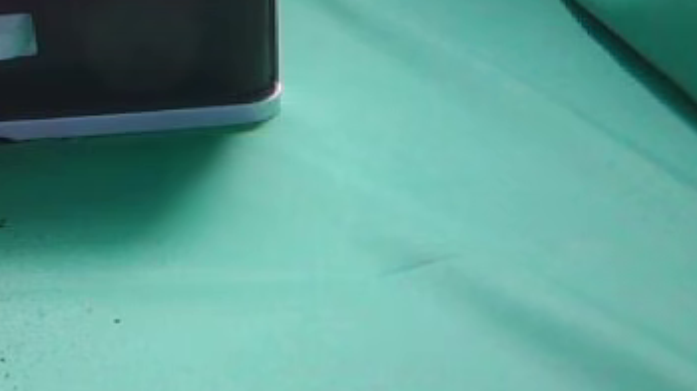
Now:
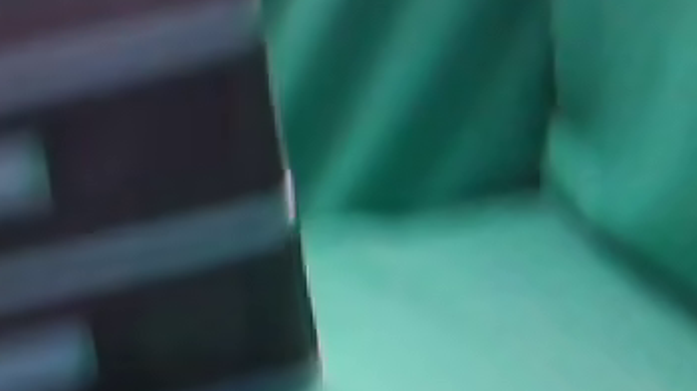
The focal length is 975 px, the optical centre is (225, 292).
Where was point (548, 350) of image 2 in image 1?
[516, 122]
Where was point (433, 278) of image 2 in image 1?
[406, 38]
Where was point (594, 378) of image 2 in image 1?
[559, 154]
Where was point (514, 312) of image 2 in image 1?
[487, 81]
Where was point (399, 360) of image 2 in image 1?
[360, 117]
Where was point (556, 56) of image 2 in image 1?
out of view
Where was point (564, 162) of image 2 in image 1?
out of view
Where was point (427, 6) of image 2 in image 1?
out of view
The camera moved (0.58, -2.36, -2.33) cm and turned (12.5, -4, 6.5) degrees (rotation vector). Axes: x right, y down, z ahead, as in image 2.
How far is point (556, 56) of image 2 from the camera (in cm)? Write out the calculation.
In image 1: out of view, so can't triangulate
Estimated depth ≈ 61.1 cm
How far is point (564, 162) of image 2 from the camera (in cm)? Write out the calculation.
In image 1: out of view, so can't triangulate
Estimated depth ≈ 62.0 cm
